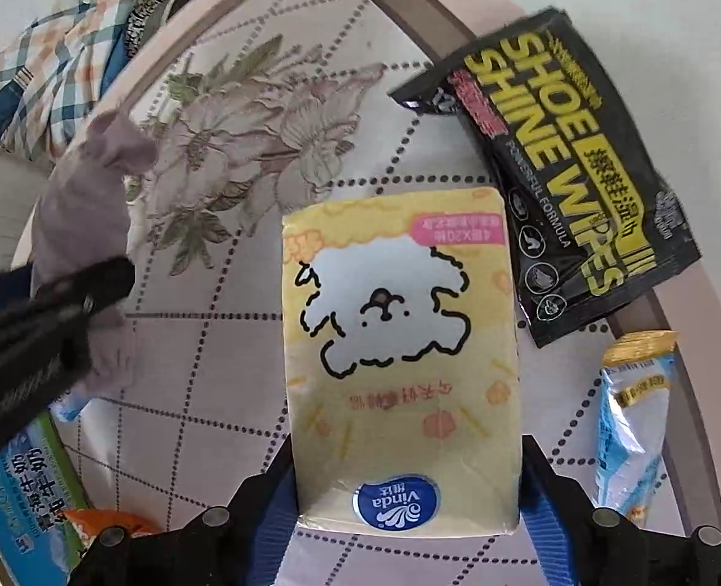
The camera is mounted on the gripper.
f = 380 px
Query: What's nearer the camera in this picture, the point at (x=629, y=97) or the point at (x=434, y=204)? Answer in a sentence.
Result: Between the point at (x=629, y=97) and the point at (x=434, y=204), the one that comes first in depth is the point at (x=434, y=204).
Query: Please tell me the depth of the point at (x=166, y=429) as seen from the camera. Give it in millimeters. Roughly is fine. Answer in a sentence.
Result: The distance from the camera to the point at (x=166, y=429) comes out to 188 mm.
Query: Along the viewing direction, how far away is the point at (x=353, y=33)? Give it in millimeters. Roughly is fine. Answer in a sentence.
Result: The distance between the lens and the point at (x=353, y=33) is 151 mm.
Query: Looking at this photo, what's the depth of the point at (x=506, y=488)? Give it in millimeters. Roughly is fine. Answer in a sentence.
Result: The photo places the point at (x=506, y=488) at a depth of 76 mm.
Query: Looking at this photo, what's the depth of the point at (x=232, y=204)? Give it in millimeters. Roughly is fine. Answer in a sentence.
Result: Measured from the camera, the point at (x=232, y=204) is 170 mm away.
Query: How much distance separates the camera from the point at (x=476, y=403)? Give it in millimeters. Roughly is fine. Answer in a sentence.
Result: The photo places the point at (x=476, y=403) at a depth of 80 mm.
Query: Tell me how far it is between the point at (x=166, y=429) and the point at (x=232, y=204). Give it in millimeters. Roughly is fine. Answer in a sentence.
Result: A straight line from the point at (x=166, y=429) to the point at (x=232, y=204) would be 128 mm long.
